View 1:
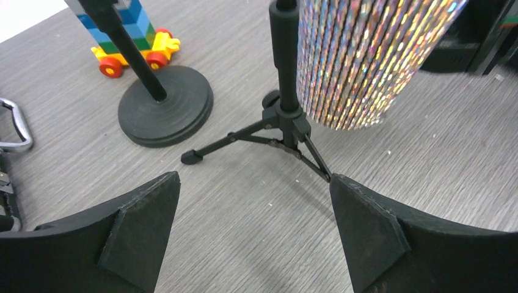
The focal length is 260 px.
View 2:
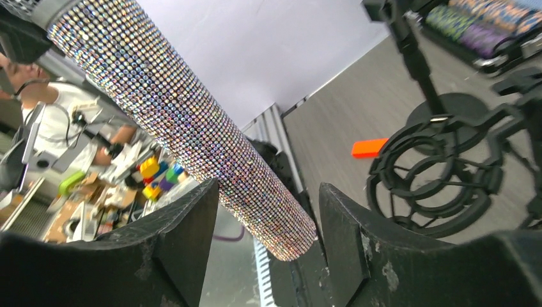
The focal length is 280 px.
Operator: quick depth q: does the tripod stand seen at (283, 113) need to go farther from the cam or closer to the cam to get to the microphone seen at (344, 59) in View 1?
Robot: closer
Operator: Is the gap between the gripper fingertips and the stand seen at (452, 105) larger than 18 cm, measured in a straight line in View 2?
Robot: yes
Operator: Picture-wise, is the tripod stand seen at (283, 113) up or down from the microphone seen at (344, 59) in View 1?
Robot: down
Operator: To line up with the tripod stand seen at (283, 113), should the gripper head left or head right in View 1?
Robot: right
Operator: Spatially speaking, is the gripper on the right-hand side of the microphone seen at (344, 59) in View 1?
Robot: no
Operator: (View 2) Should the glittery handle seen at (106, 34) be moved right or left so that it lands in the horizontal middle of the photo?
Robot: right
